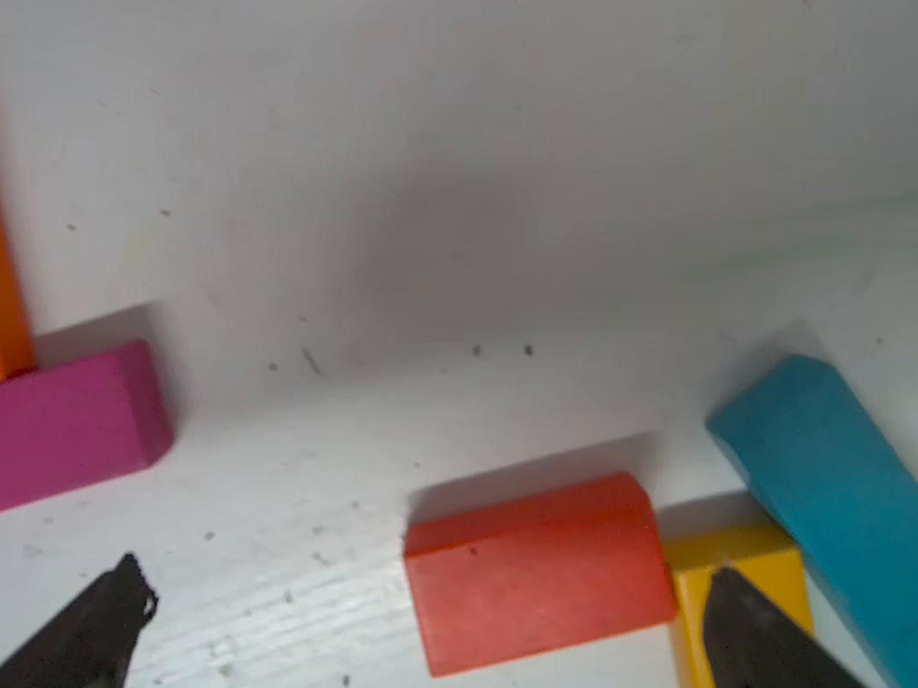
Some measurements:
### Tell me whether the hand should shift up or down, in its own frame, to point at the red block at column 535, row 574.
Move down.

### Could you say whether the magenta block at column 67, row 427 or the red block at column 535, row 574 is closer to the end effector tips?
It would be the red block.

